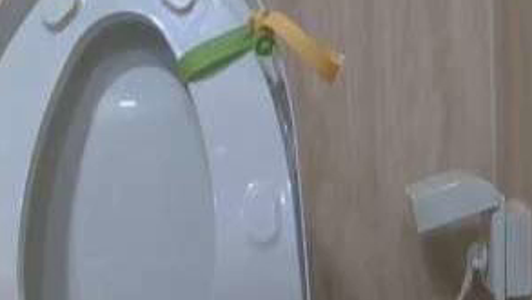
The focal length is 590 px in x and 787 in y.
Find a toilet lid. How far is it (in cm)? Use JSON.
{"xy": [118, 244], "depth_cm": 64.9}
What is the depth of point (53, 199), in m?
0.631
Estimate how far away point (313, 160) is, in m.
0.912
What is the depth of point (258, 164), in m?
0.583
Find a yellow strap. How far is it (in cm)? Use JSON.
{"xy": [273, 22], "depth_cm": 58.3}
